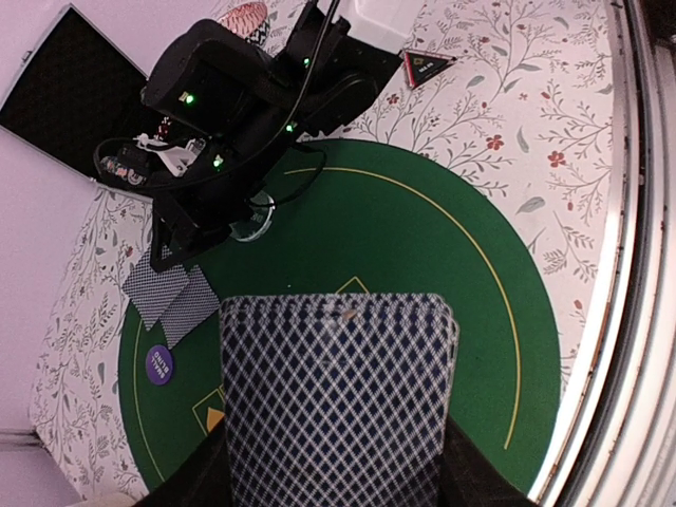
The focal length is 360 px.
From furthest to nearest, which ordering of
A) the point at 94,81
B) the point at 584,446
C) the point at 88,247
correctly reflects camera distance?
the point at 88,247, the point at 94,81, the point at 584,446

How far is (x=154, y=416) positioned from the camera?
0.350 m

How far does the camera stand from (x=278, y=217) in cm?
37.0

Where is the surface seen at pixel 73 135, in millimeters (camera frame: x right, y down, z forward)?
(-401, -173, 433)

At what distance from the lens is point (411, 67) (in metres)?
0.373

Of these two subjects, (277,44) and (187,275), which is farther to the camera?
(277,44)

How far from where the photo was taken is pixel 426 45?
38.0 cm

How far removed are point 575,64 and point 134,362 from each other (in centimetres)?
62.8

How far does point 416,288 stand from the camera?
0.299m

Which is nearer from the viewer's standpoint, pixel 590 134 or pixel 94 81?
pixel 590 134

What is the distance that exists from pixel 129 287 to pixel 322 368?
430mm

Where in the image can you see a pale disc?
[256, 222]

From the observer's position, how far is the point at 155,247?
313 mm

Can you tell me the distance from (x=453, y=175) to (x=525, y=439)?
239mm

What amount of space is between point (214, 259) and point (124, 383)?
0.209 meters

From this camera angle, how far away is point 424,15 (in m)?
0.400

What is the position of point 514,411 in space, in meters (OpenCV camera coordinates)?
(0.141, 0.128, 0.239)

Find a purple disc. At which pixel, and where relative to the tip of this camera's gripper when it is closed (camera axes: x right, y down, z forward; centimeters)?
(161, 365), offset (-19.8, 8.1, 26.9)

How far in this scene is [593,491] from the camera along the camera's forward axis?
19.3cm
